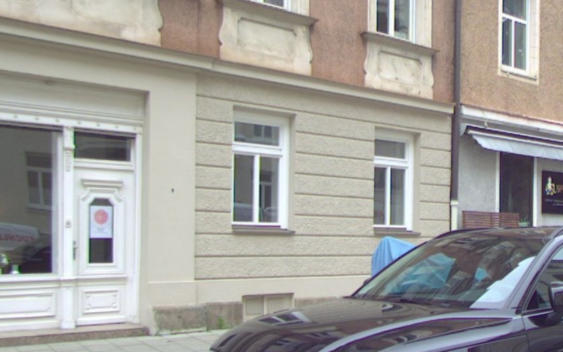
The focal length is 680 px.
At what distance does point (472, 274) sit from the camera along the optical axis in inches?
217

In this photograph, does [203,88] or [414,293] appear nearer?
[414,293]

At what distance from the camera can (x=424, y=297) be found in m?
4.01

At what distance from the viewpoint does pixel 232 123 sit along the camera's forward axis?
41.6 feet

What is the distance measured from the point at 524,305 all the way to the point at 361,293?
131cm

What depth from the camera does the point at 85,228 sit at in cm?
945

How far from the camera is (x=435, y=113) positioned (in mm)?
12563

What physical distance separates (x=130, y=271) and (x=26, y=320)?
4.78 feet

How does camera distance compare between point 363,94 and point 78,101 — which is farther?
point 363,94

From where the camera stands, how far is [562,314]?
12.4ft

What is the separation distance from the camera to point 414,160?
41.0 ft

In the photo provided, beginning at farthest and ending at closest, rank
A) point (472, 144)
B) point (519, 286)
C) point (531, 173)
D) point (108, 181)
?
point (531, 173) → point (472, 144) → point (108, 181) → point (519, 286)

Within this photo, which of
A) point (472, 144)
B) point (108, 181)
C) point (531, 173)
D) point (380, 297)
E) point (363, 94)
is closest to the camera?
point (380, 297)

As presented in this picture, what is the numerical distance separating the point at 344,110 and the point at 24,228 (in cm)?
695

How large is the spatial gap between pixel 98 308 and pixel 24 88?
9.53ft

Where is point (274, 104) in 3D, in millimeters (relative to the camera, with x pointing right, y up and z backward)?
(-85, 1058, -10755)

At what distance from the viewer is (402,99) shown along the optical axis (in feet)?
39.2

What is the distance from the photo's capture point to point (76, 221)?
938cm

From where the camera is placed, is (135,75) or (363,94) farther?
(363,94)

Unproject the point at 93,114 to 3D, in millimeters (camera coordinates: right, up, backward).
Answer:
(-2479, 771, -9478)

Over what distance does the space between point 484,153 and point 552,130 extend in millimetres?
2302

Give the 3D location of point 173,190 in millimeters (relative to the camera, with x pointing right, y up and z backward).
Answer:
(-1496, -209, -9759)

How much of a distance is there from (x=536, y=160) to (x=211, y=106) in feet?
24.9
